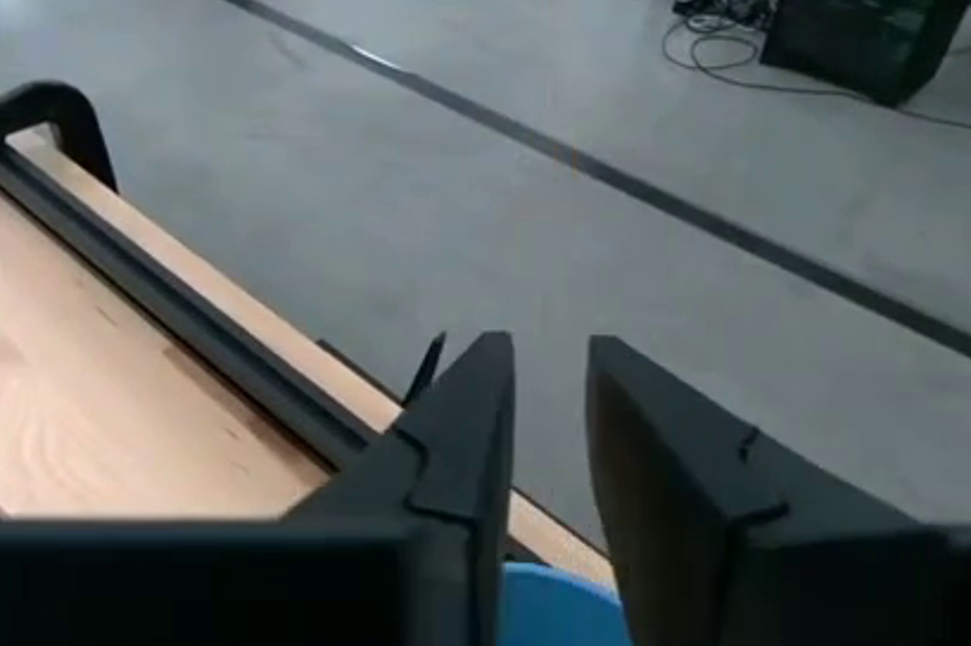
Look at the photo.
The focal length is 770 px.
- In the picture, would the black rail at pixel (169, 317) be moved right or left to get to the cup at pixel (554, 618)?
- Right.
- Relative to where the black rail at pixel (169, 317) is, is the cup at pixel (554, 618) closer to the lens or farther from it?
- Closer.
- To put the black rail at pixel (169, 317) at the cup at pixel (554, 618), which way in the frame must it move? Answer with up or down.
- Down.
